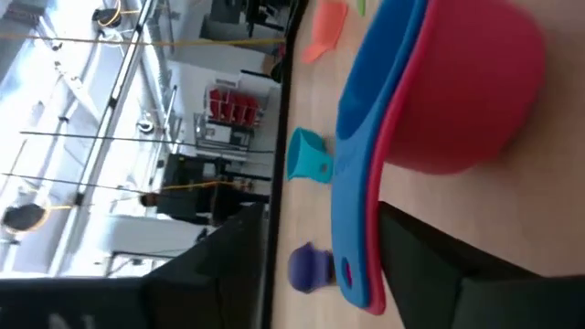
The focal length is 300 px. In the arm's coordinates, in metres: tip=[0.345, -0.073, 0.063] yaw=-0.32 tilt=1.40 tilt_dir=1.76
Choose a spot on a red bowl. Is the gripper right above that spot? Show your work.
Red bowl: pixel (463, 97)
Where the gripper would land: (345, 222)
Gap right in the picture ≈ 0.048 m
Gap up in the picture ≈ 0.026 m
Picture right, in the arm's axes = (cos(yaw), sin(yaw)) = (cos(-0.32), sin(-0.32)) = (0.949, -0.315)
Picture up, in the arm's axes = (-sin(yaw), cos(yaw)) = (0.315, 0.949)
Move = gap right * picture right + gap up * picture up = 0.048 * (0.949, -0.315) + 0.026 * (0.315, 0.949) = (0.054, 0.010) m
Goal = tip + move = (0.345, -0.073) + (0.054, 0.010) = (0.399, -0.063) m
Distance to move = sqrt(0.054^2 + 0.010^2) = 0.055 m
Lined up (within 0.02 m)? 0.055 >= 0.02, so no
